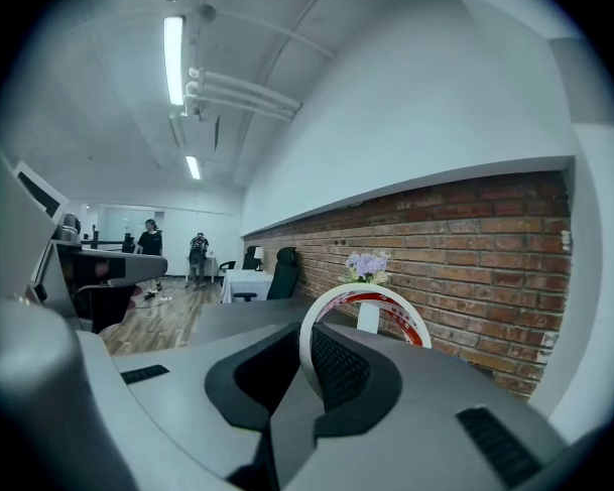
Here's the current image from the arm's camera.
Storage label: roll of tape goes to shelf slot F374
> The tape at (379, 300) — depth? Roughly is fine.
120 mm
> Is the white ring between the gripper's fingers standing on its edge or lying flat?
The white ring is standing upright on its edge.
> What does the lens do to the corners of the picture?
The wide-angle lens leaves the corners dark and rounded.
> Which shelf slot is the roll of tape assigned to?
Slot F374
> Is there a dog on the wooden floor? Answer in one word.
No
